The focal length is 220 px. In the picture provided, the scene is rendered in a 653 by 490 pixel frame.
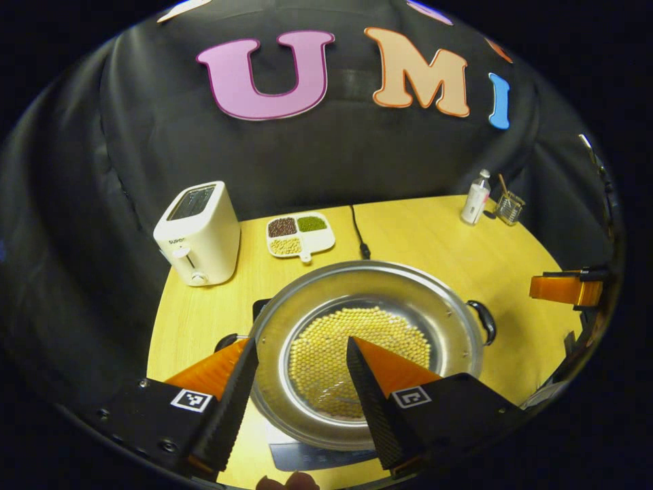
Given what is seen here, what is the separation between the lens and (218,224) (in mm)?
364

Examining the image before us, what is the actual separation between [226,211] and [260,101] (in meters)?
0.293

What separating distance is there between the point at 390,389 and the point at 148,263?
27.14 inches

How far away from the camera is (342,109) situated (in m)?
0.401

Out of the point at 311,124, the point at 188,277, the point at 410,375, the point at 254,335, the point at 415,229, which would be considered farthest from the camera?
the point at 415,229

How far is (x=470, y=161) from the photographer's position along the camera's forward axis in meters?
0.564

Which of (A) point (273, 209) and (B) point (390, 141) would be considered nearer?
(B) point (390, 141)

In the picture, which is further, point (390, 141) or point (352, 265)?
point (390, 141)

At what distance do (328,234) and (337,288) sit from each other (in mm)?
235

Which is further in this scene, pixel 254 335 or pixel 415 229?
pixel 415 229

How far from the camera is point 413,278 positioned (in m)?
0.272

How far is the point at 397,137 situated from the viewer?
1.559 feet

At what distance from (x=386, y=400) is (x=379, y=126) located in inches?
22.06

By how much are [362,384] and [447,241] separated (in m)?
0.509

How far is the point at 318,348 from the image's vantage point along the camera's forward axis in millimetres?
261

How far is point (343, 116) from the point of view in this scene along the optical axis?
41.3cm

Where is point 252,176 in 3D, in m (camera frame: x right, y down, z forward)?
(-0.181, -0.195, 0.493)

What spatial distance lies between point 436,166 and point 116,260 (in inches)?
38.01

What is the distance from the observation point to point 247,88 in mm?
319

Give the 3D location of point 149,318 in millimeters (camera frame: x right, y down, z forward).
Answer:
(-534, 260, 465)

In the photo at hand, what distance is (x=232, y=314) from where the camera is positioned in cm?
34.7

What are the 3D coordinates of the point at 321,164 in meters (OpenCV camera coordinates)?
(-0.008, -0.228, 0.508)

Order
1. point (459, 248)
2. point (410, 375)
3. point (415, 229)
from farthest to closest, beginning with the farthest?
point (415, 229), point (459, 248), point (410, 375)
